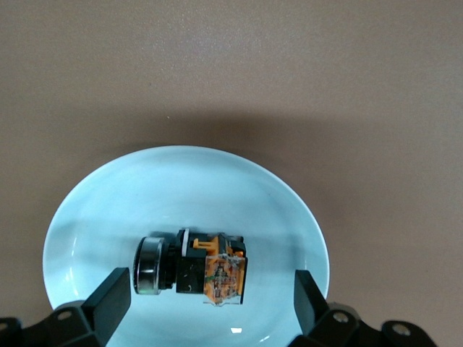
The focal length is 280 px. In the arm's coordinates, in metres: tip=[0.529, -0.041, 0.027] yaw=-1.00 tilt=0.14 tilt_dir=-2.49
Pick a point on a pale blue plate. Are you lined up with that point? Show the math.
Pale blue plate: at (166, 189)
Spot straight below the gripper: (215, 273)
Error right in the image ≈ -0.031 m
Error up in the image ≈ 0.045 m
Image right, in the arm's axes = (cos(yaw), sin(yaw)) = (cos(-1.00), sin(-1.00)) = (0.540, -0.841)
Image up, in the arm's axes = (-sin(yaw), cos(yaw)) = (0.841, 0.540)
Move = error right * image right + error up * image up = -0.031 * (0.540, -0.841) + 0.045 * (0.841, 0.540) = (0.021, 0.050) m
New position = tip + move = (0.529, -0.041) + (0.021, 0.050) = (0.550, 0.009) m
Distance to move = sqrt(0.021^2 + 0.050^2) = 0.054 m
Lined up (within 0.02 m)? 0.054 >= 0.02, so no
